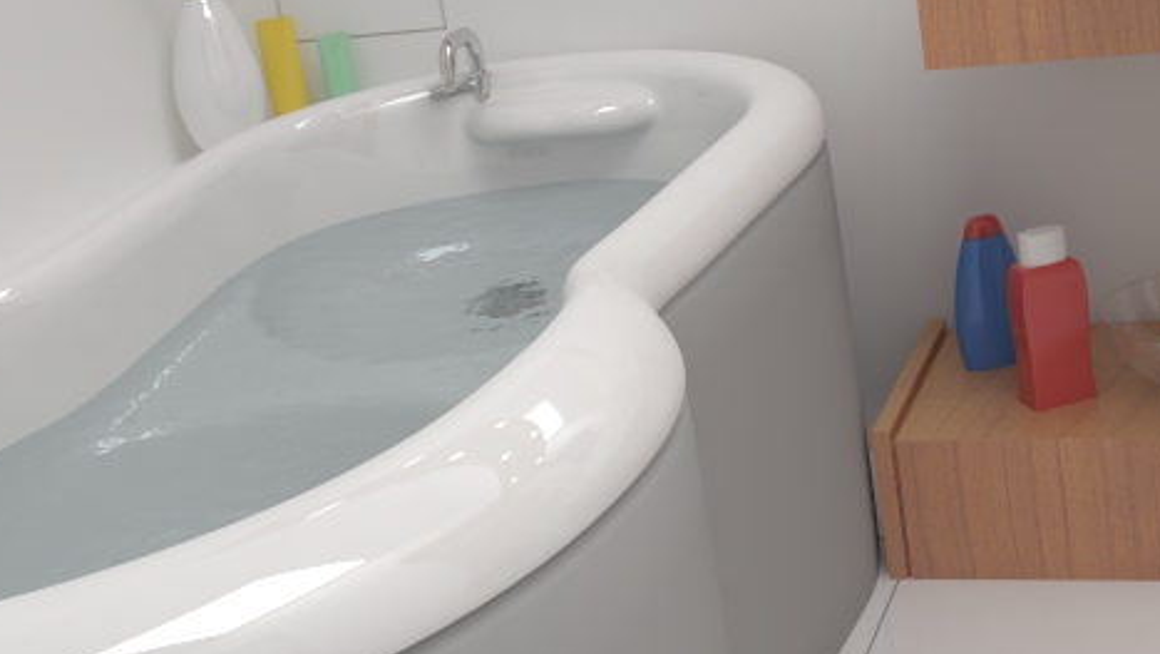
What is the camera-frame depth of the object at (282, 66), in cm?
291.4
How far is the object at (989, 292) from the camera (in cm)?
259.0
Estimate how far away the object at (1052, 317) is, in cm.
245.4
